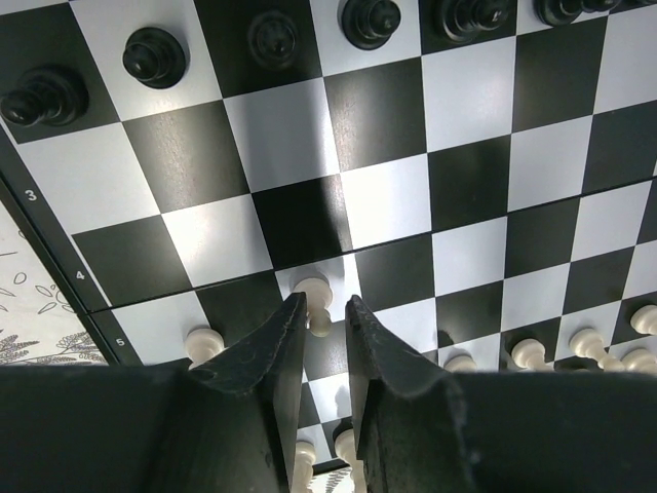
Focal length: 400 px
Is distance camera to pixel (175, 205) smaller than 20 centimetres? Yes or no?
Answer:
Yes
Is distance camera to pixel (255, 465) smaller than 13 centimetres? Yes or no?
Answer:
Yes
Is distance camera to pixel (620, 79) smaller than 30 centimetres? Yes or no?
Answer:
Yes
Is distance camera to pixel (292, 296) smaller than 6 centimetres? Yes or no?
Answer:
No
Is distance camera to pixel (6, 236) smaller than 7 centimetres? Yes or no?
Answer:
No
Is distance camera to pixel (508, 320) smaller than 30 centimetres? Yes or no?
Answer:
Yes
